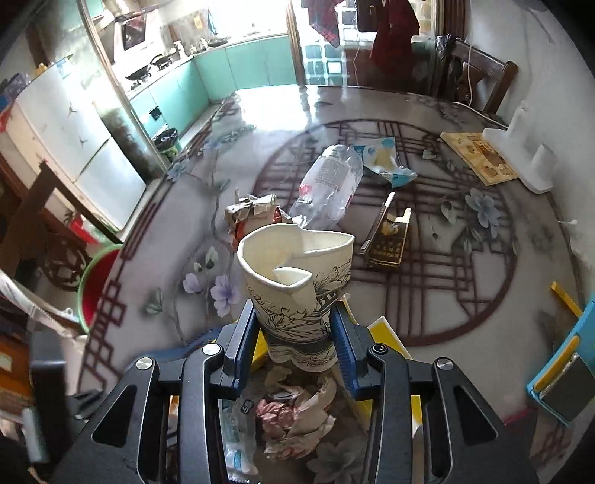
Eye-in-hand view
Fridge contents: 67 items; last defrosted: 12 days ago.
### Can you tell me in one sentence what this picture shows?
A black gripper holds a crumpled paper cup over a flower-patterned table scattered with wrappers and a plastic bottle, with a kitchen in the background.

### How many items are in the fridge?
The fridge holds 67 items.

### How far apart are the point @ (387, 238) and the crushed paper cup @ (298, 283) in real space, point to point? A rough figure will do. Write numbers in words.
Nineteen centimetres

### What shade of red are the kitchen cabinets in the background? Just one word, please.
Teal

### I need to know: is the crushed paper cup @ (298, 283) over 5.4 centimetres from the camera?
Yes

